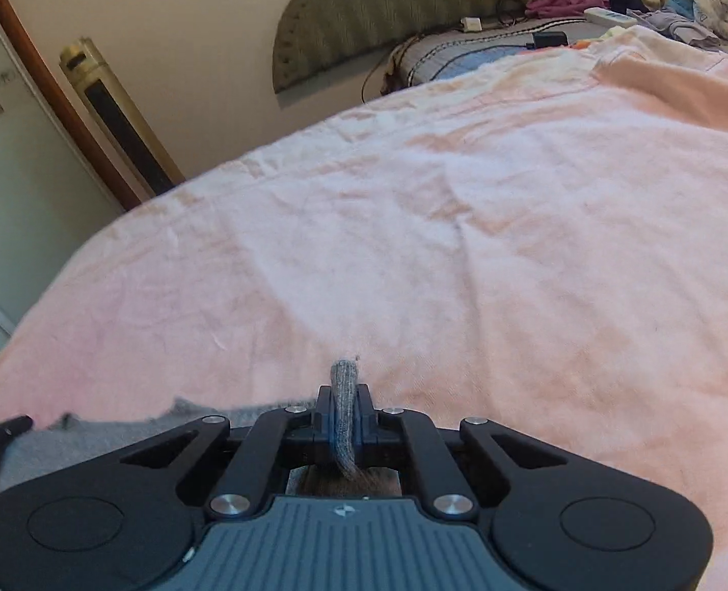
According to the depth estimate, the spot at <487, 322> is 154mm from the camera.
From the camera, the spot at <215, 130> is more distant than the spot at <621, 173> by 957mm.
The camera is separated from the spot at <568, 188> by 192mm.
